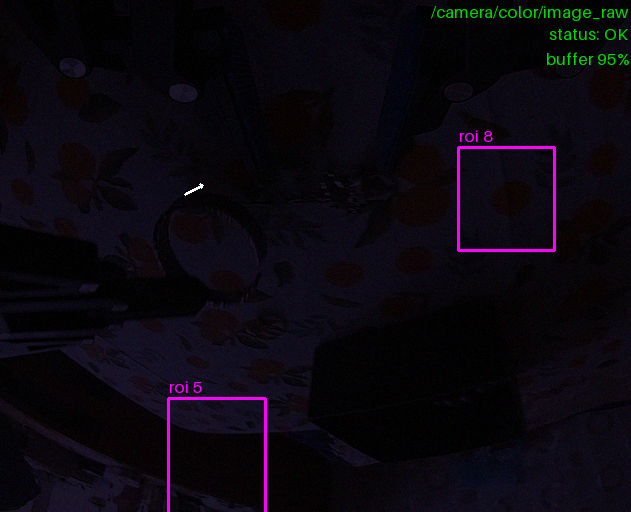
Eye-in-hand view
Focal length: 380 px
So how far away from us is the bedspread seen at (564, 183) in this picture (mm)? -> 151 mm.
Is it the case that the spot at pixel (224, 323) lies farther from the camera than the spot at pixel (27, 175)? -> Yes.
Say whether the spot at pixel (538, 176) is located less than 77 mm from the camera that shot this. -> No.
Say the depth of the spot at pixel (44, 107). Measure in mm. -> 145 mm.
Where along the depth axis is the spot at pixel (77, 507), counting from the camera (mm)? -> 1200 mm.
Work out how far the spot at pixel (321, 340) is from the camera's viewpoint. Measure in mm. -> 258 mm.
